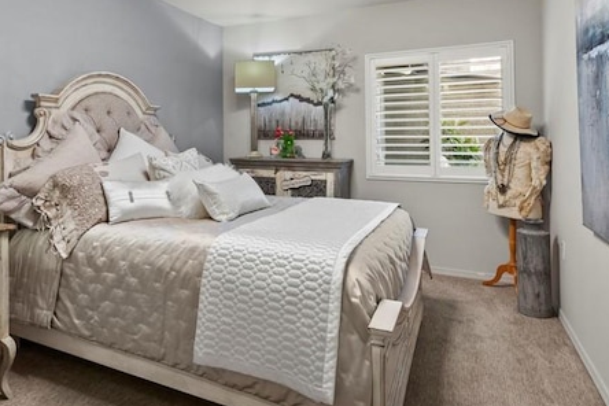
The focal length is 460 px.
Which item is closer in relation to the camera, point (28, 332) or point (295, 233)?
point (295, 233)

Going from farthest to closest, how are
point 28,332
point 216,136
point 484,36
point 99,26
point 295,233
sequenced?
1. point 216,136
2. point 484,36
3. point 99,26
4. point 28,332
5. point 295,233

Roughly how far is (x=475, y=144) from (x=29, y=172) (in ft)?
12.0

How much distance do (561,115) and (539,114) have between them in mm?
930

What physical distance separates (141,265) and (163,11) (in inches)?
117

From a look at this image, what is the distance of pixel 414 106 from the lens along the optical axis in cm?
453

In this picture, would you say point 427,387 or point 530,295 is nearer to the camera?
point 427,387

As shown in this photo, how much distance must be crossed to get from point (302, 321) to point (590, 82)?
186 centimetres

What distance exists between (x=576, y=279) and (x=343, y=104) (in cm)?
262

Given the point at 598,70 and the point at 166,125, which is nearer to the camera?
the point at 598,70

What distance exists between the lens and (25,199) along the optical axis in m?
2.57

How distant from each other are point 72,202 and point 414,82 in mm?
3327

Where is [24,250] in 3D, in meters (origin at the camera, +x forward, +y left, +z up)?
(2.46, 1.59, -0.27)

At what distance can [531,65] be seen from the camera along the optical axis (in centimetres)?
414

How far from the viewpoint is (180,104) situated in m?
4.48

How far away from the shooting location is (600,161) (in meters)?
2.26

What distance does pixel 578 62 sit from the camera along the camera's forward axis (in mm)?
2646

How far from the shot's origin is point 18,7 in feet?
9.11

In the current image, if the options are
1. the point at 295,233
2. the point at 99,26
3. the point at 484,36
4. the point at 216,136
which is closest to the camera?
the point at 295,233

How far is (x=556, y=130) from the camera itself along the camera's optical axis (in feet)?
11.3

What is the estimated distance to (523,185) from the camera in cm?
371

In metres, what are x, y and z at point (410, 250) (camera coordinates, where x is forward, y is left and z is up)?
(2.78, -0.61, -0.27)

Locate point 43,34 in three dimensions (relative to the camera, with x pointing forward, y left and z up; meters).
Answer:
(2.96, 1.79, 1.15)
